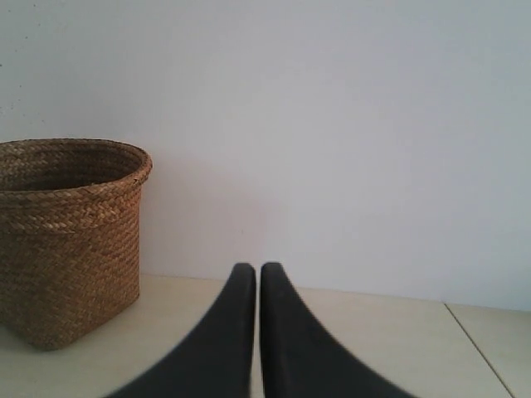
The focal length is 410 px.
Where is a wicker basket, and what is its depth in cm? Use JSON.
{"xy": [67, 236], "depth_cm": 49.1}
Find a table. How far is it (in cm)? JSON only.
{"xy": [477, 343], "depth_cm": 64.9}
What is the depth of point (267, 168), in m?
0.671
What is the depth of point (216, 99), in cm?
63.1
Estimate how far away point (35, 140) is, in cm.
65.5
